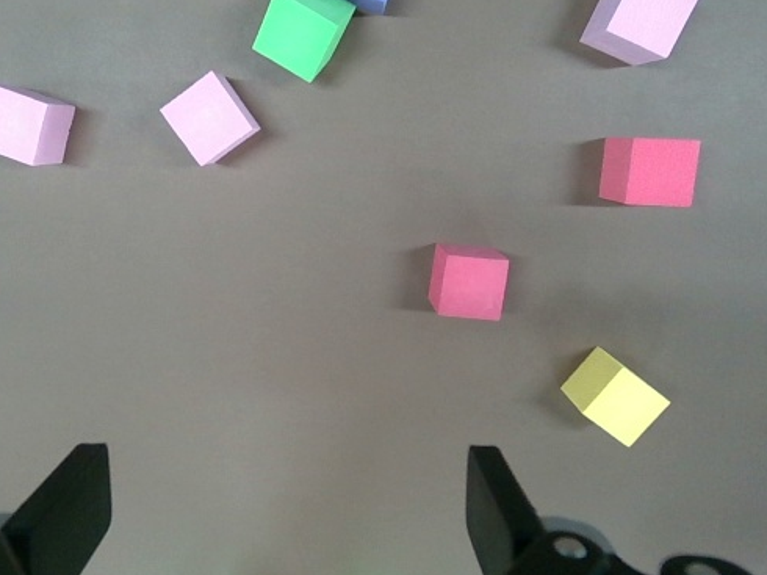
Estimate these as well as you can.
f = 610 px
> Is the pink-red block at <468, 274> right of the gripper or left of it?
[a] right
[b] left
[a]
